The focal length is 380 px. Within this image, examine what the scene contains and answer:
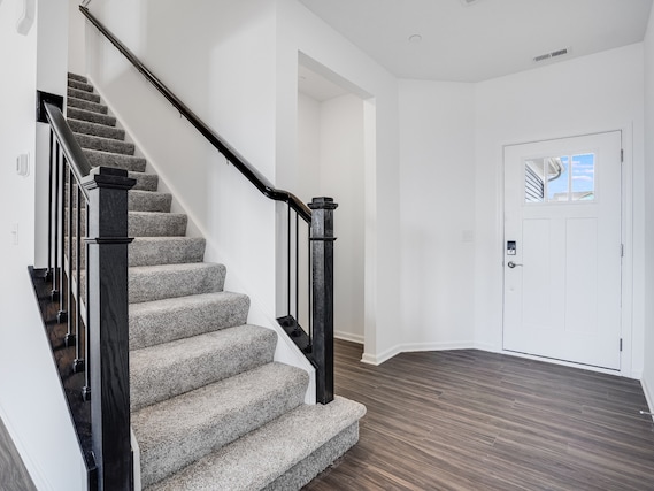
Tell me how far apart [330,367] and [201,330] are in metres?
0.79

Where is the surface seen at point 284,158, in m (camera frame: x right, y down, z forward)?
(-0.28, -0.57, 2.48)

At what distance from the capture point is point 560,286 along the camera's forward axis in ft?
11.5

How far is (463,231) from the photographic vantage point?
3926 millimetres

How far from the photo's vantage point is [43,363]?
167 centimetres

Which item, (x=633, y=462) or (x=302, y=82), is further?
(x=302, y=82)

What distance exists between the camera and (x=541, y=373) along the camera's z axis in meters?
3.27

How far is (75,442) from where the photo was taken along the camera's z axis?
1.34 metres

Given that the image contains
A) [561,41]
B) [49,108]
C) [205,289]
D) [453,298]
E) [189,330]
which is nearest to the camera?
[49,108]

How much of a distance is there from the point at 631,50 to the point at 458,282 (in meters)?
2.41

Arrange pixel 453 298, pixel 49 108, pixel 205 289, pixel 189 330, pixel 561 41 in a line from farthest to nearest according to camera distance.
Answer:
pixel 453 298
pixel 561 41
pixel 205 289
pixel 189 330
pixel 49 108

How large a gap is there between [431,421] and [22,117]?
2862 millimetres

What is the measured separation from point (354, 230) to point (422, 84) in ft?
5.40

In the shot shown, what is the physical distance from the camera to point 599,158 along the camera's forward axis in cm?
332

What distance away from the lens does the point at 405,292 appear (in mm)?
3869

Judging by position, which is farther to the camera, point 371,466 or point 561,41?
point 561,41

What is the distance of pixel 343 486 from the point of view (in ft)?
5.82

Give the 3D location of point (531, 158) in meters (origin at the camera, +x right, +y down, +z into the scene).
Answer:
(1.94, -0.83, 3.65)

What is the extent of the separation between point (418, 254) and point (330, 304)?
6.40 feet

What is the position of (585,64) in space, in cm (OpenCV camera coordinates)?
(226, -157, 337)

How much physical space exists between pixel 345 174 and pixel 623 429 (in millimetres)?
3158

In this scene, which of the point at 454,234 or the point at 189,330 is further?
the point at 454,234

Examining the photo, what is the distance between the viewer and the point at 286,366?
2253 millimetres
